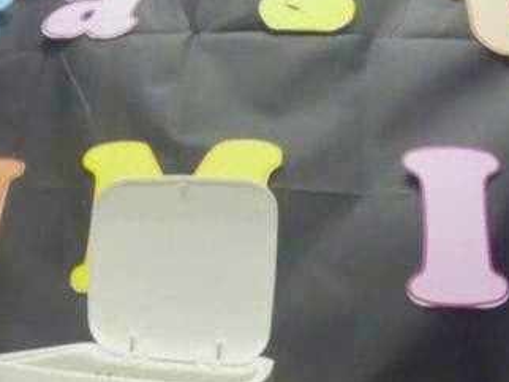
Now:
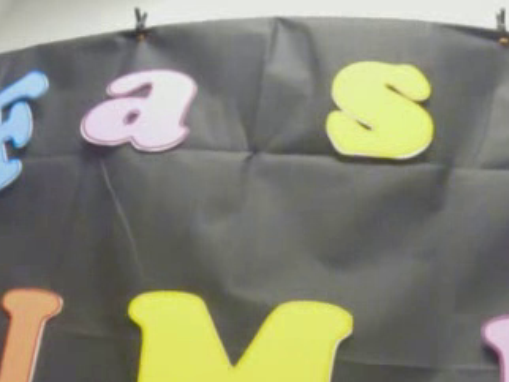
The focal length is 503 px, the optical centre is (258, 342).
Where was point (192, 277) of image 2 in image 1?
[139, 129]
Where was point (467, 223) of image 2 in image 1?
[387, 79]
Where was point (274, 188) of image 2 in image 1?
[213, 58]
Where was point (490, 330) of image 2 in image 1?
[409, 159]
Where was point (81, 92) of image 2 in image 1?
[42, 2]
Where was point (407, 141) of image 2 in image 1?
[331, 17]
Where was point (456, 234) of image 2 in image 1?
[375, 87]
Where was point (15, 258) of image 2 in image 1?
out of view
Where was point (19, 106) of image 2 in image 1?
out of view
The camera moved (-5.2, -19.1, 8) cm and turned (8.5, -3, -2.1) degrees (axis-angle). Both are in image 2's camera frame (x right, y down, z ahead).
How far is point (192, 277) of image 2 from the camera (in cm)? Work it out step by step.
Same point in image 1: (139, 129)
Lens distortion: too large to triangulate
Depth ≈ 81.0 cm
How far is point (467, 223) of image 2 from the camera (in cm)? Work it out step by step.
Same point in image 1: (387, 79)
Lens distortion: too large to triangulate
Depth ≈ 74.6 cm
